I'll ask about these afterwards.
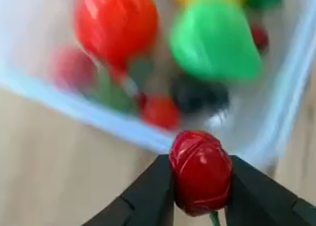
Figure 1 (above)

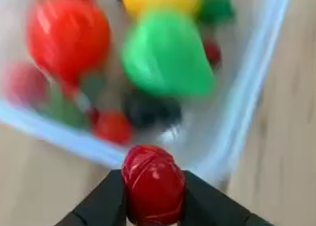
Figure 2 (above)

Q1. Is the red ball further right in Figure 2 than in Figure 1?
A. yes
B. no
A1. B

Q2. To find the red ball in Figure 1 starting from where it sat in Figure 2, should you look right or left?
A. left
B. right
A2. B

